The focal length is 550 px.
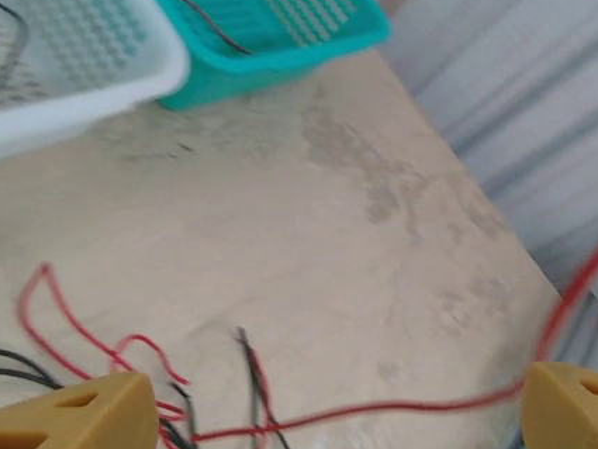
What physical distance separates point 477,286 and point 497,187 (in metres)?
0.22

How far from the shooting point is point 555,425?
0.267 ft

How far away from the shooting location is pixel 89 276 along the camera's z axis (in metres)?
0.37

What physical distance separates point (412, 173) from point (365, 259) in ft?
0.52

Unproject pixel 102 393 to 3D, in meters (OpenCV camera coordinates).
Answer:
(-0.029, 0.025, 0.085)

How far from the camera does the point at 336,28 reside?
570mm

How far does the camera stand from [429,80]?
0.76 m

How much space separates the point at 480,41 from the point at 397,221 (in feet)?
0.99

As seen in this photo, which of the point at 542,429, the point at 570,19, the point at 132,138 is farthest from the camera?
the point at 570,19

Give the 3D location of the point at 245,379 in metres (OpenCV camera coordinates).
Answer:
(-0.037, 0.109, 0.398)

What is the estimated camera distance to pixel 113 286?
37.6 centimetres

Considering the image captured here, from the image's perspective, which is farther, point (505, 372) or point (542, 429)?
point (505, 372)

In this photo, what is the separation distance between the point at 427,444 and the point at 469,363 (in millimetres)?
105

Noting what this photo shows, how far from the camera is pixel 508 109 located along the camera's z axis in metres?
0.71

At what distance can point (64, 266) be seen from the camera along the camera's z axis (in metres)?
0.36

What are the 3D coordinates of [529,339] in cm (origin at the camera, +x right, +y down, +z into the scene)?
(25.8, 12.9, 60.5)

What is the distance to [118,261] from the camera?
38.6cm

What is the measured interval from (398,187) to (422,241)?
6.6 cm

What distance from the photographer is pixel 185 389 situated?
1.214 ft

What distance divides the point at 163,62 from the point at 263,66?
0.08 m

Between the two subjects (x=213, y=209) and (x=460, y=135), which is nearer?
(x=213, y=209)

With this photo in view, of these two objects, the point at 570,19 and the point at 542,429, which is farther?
the point at 570,19

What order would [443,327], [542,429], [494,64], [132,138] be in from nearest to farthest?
[542,429]
[132,138]
[443,327]
[494,64]
